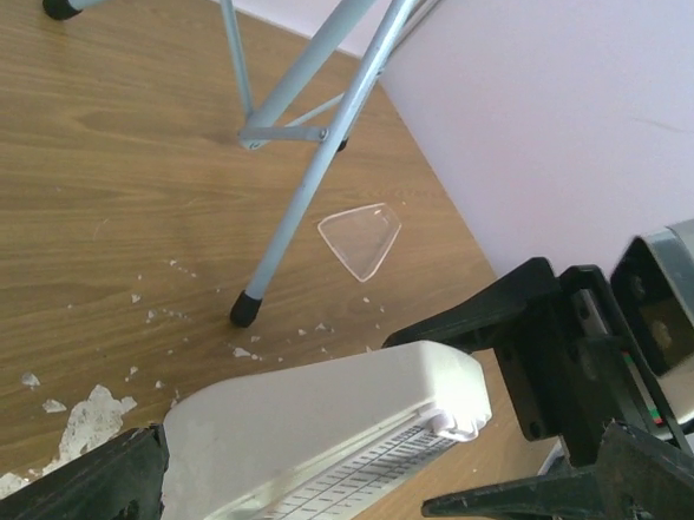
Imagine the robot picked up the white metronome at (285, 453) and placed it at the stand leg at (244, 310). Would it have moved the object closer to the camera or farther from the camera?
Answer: farther
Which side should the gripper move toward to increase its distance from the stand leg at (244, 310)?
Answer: right
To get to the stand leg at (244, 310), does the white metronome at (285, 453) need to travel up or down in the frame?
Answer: up
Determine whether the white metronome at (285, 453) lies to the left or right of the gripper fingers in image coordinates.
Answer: left
